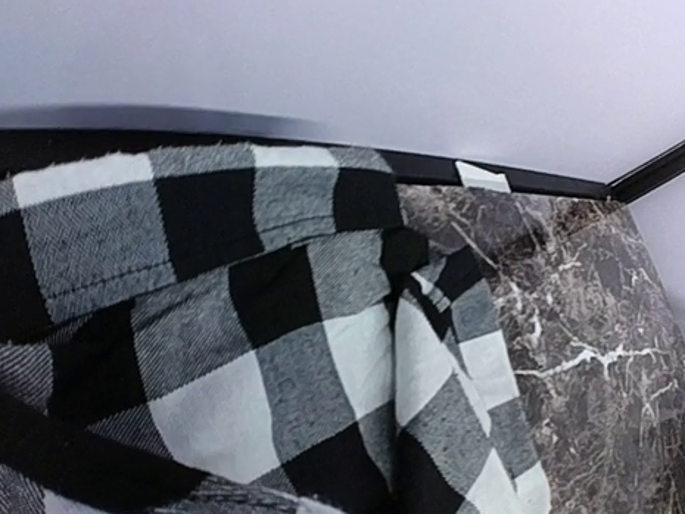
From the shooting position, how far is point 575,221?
0.422 meters

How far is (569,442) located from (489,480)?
0.391ft

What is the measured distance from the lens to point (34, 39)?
13.6 centimetres

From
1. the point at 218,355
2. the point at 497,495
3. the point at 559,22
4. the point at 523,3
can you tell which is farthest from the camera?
the point at 559,22

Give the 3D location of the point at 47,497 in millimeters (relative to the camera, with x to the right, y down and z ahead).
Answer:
(-66, 53, 91)

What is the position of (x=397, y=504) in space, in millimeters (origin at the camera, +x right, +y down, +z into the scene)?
(20, 90, 168)

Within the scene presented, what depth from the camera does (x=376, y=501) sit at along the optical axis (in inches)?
6.62

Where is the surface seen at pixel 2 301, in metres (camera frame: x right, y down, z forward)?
(-0.081, 0.010, 0.101)

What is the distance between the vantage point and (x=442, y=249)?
27.2 centimetres

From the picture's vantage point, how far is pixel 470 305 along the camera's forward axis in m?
0.243

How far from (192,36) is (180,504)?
15.4 cm

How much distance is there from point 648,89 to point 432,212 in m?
0.246

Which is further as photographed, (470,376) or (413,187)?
(413,187)

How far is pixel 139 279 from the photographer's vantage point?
0.128 meters

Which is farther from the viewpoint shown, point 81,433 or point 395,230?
point 395,230

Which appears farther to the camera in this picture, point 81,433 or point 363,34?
point 363,34

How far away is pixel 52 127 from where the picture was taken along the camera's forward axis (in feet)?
0.590

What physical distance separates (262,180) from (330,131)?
11.9cm

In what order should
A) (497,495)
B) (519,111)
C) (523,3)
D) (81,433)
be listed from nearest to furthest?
(81,433) < (497,495) < (523,3) < (519,111)

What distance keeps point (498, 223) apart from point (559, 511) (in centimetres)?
18.8

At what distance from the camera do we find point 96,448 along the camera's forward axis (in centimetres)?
9.8

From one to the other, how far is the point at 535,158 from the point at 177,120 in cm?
32.8

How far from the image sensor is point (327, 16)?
0.186 m
